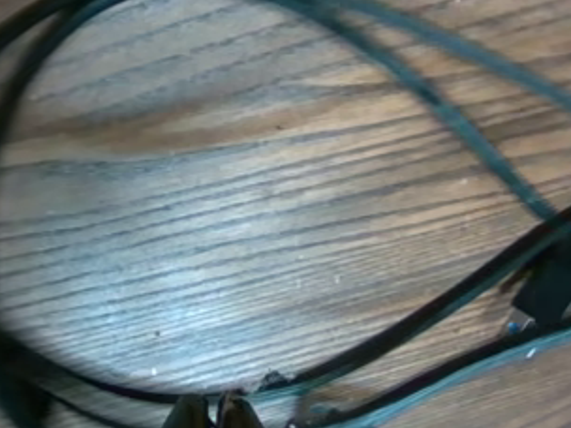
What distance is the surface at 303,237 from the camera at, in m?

0.184

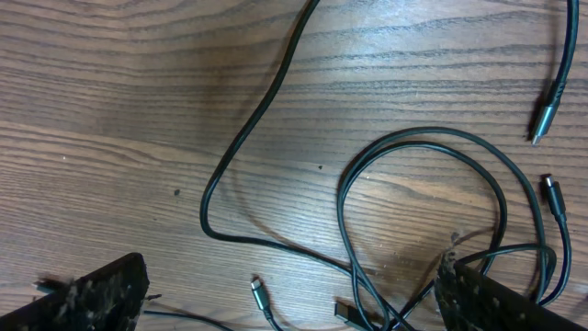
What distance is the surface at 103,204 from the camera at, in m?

0.243

